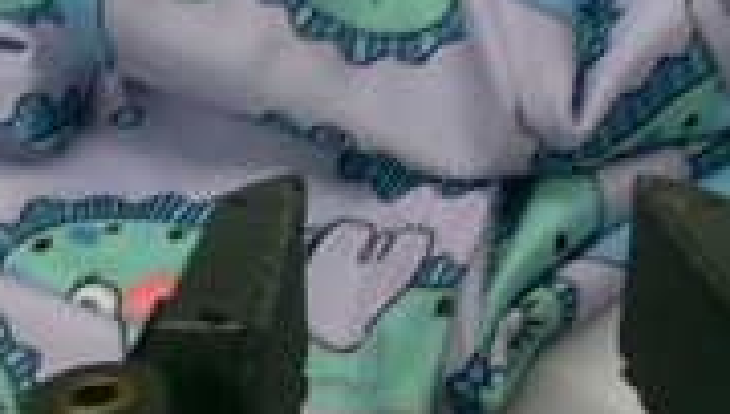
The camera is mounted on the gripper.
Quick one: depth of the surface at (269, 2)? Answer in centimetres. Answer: 14.5 cm.
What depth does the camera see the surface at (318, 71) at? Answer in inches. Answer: 5.6 in.
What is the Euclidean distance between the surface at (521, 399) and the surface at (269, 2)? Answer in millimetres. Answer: 75 mm.
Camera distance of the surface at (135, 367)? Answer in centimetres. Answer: 7.2 cm.
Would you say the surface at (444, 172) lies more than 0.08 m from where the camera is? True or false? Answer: True.
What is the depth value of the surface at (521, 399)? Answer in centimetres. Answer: 13.3 cm.
